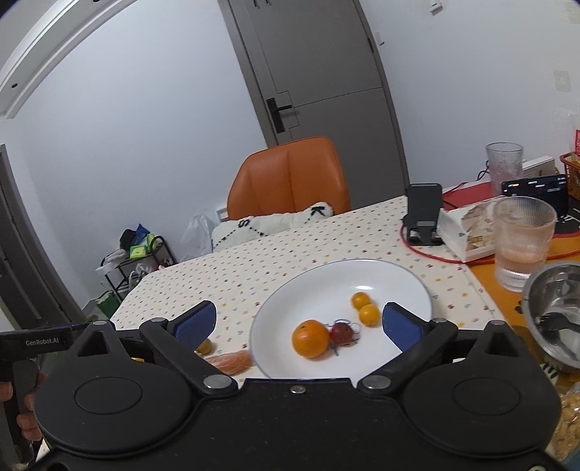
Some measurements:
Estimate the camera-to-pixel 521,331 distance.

0.21 metres

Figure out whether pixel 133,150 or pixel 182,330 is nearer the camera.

Pixel 182,330

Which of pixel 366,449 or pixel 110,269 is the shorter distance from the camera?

Pixel 366,449

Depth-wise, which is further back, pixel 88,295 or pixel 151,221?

Pixel 88,295

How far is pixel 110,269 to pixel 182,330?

2.23 metres

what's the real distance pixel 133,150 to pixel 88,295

1.70 metres

